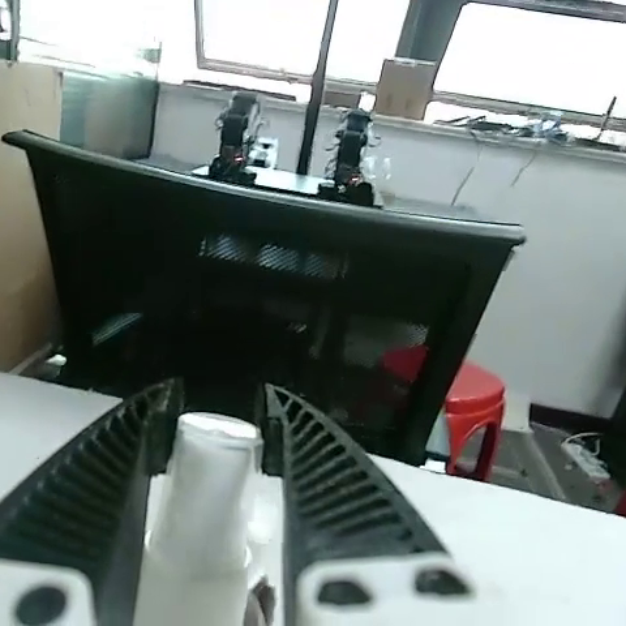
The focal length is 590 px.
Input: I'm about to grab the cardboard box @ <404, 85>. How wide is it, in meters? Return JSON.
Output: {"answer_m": 0.178}
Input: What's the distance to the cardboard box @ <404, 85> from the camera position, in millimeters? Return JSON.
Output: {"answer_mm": 1978}
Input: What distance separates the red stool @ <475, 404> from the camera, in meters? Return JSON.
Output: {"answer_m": 1.332}
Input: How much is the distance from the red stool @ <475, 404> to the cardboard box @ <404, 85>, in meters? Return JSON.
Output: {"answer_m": 1.167}
